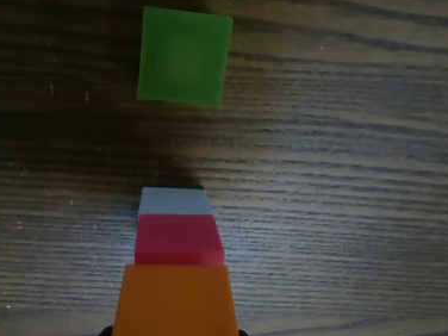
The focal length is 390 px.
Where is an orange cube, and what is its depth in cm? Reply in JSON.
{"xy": [175, 335], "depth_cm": 7.9}
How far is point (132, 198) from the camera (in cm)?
15.7
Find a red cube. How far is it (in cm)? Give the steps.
Position in the image: (178, 241)
Opposite edges: (136, 240), (221, 240)
Size in the image = 221 - 136 = 85 px
True size: about 2.5 cm
Depth = focal length * true size / size in the image = 390 * 2.5 / 85 = 11.5 cm
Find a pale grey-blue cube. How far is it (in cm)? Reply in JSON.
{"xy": [175, 201], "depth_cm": 14.2}
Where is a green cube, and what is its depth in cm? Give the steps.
Position in the image: (184, 55)
Opposite edges: (141, 52), (225, 62)
Size in the image = sqrt((225 - 141)^2 + (62 - 52)^2) = 85 px
True size: about 2.5 cm
Depth = focal length * true size / size in the image = 390 * 2.5 / 85 = 11.5 cm
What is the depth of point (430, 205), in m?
0.160
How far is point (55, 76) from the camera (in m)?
0.139
